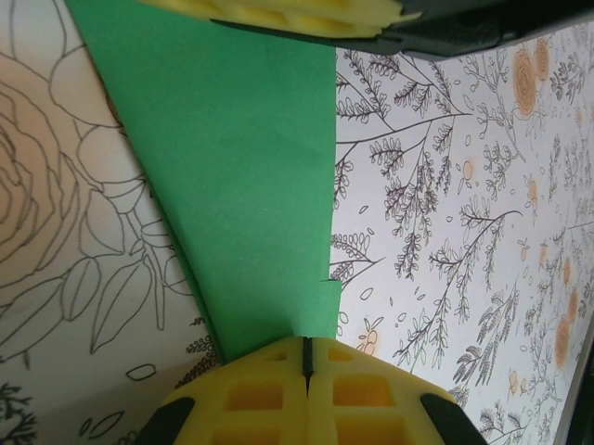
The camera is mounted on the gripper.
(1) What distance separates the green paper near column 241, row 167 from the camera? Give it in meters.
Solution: It's roughly 0.084 m from the lens.
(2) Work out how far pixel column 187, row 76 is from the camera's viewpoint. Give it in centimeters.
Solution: I'd estimate 7.5 cm.
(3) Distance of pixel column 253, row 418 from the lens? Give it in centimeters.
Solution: Around 5.7 cm.
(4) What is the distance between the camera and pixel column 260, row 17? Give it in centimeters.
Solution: I'd say 6.5 cm.
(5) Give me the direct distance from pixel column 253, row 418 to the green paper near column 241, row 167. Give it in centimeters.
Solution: I get 5.2 cm.
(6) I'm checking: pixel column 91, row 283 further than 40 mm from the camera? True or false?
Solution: true
